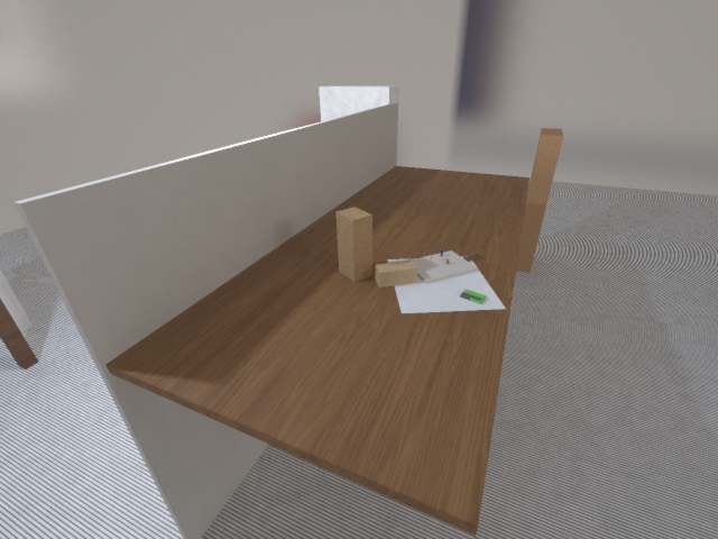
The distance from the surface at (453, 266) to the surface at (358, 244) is 33.1cm.
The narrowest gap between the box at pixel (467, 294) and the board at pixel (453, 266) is 8.3cm.
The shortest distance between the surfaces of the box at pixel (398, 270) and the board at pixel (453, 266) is 1.3cm.
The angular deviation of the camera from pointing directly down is 61 degrees.
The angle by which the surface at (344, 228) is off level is 90 degrees.
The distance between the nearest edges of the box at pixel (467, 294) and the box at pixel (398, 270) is 13.9cm.
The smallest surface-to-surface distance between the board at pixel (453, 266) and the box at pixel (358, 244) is 12.7cm.
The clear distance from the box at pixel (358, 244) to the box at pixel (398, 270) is 2.3cm.
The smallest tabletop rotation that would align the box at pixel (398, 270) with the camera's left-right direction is 13 degrees.
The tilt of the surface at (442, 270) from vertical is 89 degrees.
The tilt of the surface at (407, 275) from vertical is 1 degree.
